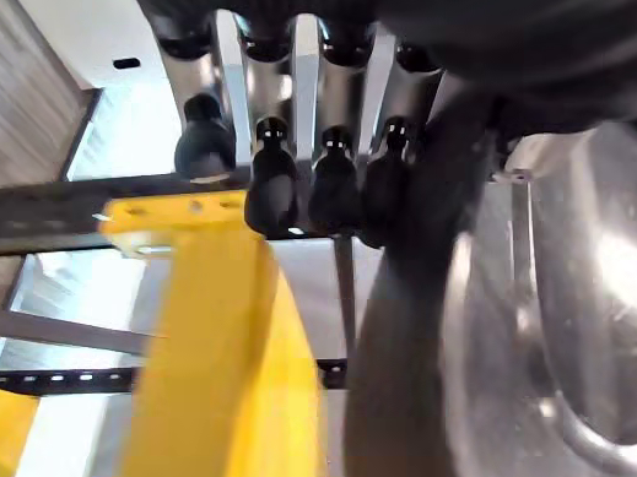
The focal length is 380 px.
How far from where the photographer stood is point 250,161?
109mm

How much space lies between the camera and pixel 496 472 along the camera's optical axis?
0.086 meters

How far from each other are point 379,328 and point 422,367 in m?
0.015

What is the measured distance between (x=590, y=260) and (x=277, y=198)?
0.457 feet

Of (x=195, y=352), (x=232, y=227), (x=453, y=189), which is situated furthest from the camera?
(x=232, y=227)

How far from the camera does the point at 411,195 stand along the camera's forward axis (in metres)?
0.093

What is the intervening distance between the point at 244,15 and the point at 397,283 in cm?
6.5

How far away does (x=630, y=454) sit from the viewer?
5.54 inches

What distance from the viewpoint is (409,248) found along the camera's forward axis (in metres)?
0.090

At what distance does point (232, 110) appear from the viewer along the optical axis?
105 millimetres

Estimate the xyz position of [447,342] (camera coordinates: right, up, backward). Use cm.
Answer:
(2.9, -2.3, -8.6)

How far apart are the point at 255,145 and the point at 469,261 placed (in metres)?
0.060

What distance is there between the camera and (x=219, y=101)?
0.097 metres

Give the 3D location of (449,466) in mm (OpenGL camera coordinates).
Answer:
(27, -47, -79)

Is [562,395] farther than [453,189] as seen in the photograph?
Yes

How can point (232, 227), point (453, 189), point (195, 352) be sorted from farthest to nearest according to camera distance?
1. point (232, 227)
2. point (195, 352)
3. point (453, 189)

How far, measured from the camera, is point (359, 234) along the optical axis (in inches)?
3.83

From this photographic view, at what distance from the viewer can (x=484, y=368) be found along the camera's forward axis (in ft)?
0.314

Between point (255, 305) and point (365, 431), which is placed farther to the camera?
point (255, 305)

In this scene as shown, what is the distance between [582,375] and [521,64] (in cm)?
13.8

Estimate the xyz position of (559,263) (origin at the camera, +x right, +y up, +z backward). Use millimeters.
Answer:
(88, -9, -147)

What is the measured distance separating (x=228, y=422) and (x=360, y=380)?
0.129 ft
